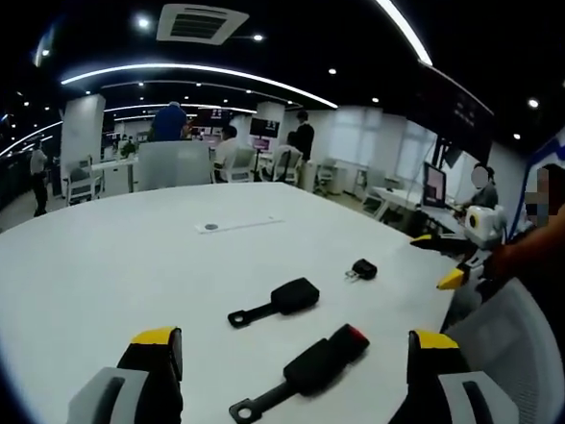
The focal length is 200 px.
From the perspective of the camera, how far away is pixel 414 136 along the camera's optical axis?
3.42m

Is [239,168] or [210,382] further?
[239,168]

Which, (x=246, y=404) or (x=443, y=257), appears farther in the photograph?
(x=443, y=257)

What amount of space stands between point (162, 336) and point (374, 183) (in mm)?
2691

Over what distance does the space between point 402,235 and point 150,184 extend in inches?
50.49

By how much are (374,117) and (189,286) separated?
5.03 m

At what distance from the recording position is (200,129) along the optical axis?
3.70 m

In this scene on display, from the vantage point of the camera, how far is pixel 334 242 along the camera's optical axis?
590 mm

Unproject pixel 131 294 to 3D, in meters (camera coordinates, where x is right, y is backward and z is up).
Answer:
(-0.280, -0.272, -0.140)

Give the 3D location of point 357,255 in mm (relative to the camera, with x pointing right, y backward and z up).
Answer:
(211, -531, -119)

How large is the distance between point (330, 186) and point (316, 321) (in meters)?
4.41

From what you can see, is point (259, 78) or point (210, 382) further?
point (259, 78)

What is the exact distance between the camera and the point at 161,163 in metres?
0.99

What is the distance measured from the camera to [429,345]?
0.201 ft

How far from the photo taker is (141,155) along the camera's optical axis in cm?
91.2

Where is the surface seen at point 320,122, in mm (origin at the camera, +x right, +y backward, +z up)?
(1051, -5390, 2591)

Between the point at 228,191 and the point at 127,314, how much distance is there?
2.690ft

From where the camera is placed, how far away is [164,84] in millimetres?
3837

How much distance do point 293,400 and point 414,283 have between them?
0.42 m

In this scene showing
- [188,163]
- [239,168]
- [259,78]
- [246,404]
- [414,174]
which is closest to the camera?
[246,404]

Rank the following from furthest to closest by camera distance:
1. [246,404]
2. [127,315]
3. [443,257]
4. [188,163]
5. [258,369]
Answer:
[188,163]
[443,257]
[127,315]
[258,369]
[246,404]

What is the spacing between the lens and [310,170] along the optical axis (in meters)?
3.83

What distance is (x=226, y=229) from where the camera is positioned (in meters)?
0.58
